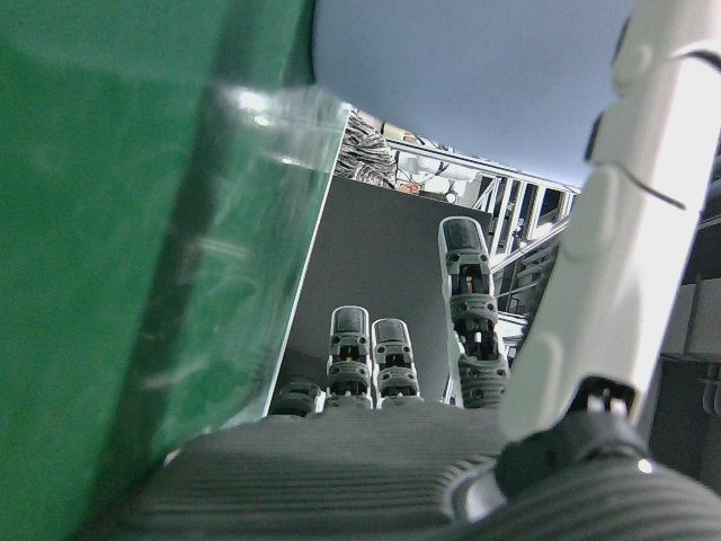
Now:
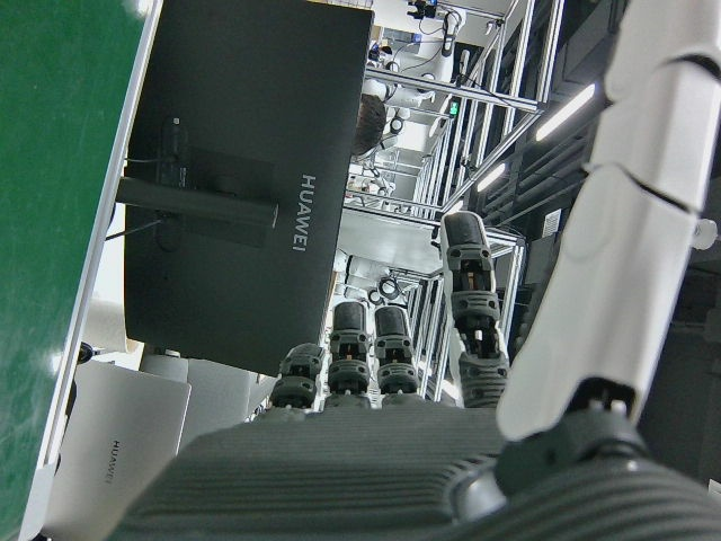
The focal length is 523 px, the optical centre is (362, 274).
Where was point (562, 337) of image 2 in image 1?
on the gripper
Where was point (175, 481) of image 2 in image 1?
on the gripper
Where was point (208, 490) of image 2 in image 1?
on the gripper
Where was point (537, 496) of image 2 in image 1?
on the gripper
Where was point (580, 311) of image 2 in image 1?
on the gripper
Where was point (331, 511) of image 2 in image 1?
on the gripper
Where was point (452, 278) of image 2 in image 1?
moved
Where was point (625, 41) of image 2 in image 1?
moved
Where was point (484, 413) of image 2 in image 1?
on the gripper
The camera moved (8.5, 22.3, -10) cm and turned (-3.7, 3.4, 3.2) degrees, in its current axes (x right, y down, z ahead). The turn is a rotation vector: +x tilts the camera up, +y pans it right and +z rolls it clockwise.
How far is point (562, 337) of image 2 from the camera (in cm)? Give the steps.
In image 1: it moves with the camera, so can't triangulate
Depth: about 7.1 cm
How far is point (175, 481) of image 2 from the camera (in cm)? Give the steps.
In image 1: it moves with the camera, so can't triangulate
Depth: about 7.9 cm
